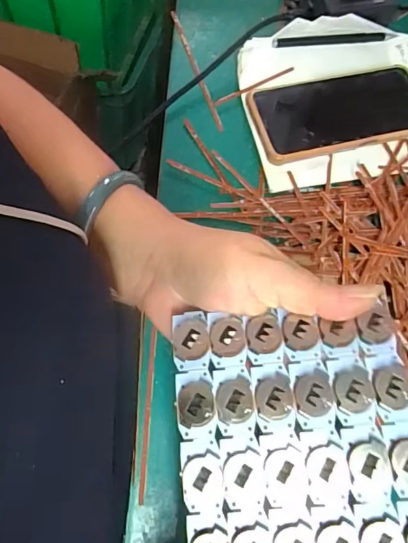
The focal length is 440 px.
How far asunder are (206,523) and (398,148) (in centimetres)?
34.8

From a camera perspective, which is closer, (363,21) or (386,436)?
(386,436)

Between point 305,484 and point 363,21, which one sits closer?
point 305,484

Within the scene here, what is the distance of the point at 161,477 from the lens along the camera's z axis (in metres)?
0.31

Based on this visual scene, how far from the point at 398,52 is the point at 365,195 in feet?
0.57

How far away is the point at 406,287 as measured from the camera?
14.04 inches

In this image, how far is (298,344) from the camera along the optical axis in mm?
219

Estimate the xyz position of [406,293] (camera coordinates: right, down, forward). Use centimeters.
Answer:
(15.8, 1.6, 35.6)

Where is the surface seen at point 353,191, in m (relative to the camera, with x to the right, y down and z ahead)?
(0.129, -0.070, 0.383)

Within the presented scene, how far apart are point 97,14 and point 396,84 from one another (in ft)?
1.57

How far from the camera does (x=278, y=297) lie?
21.8cm

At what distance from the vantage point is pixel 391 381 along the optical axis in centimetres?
21.0

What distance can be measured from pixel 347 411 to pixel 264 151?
245 millimetres

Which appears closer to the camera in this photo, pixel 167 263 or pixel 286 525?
pixel 286 525

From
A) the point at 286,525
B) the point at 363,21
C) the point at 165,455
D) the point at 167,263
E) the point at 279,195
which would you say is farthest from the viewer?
the point at 363,21

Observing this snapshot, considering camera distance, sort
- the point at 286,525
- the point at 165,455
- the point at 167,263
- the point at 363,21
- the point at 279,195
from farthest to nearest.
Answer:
1. the point at 363,21
2. the point at 279,195
3. the point at 165,455
4. the point at 167,263
5. the point at 286,525

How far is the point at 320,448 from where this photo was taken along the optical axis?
0.20m

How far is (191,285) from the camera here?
0.23m

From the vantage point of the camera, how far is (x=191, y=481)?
0.663ft

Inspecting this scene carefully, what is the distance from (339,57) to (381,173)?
13.1cm

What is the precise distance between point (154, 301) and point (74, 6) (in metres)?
0.61

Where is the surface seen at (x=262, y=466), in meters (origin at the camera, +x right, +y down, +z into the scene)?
(0.025, 0.085, 0.203)

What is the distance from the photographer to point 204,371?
217 mm
